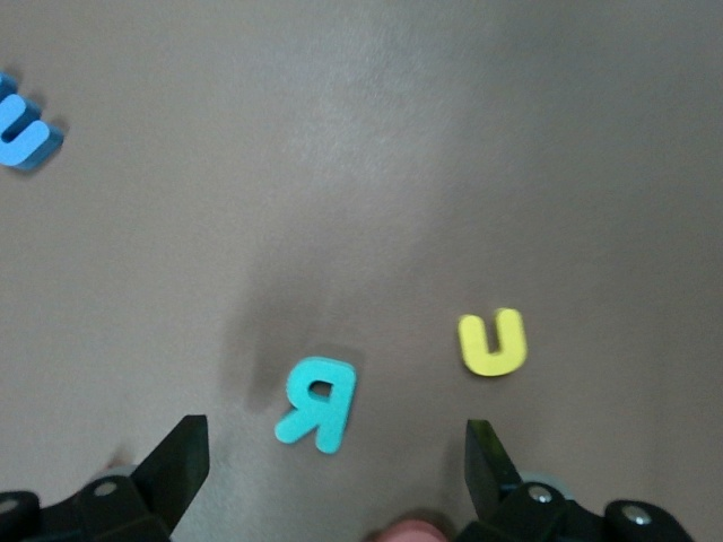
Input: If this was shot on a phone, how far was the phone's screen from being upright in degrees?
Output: 89
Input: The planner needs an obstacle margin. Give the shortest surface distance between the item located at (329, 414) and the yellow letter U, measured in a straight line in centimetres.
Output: 4.0
